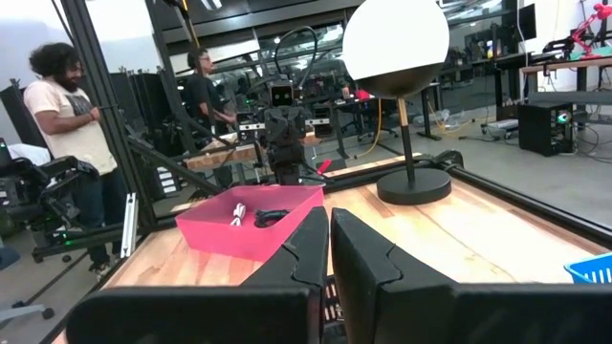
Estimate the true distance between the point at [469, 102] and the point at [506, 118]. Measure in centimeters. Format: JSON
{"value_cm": 65}
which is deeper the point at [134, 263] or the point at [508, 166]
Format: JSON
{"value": "point at [508, 166]"}
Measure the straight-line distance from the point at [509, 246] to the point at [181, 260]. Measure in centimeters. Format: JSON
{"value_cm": 55}
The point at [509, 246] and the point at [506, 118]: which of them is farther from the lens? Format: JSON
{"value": "point at [506, 118]"}
